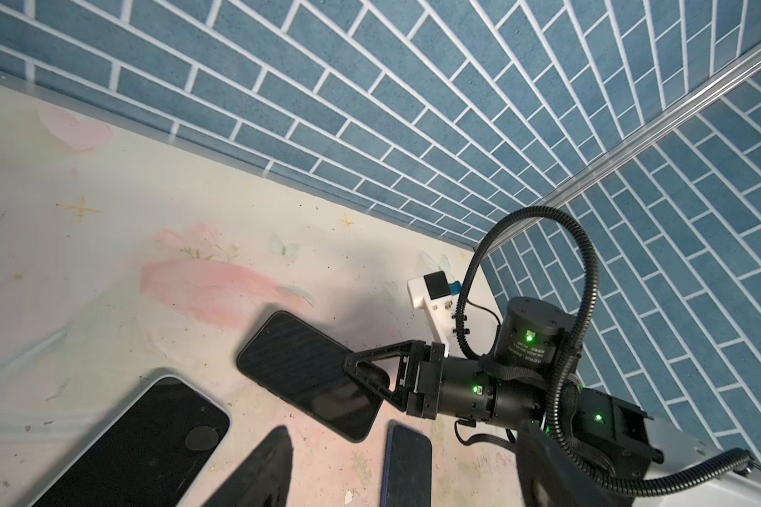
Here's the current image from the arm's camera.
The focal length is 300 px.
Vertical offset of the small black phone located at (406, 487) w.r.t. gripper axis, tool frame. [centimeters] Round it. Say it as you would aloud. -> Down thirty centimetres.
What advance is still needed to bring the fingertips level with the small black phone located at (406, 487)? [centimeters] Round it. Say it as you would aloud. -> Fifteen centimetres.
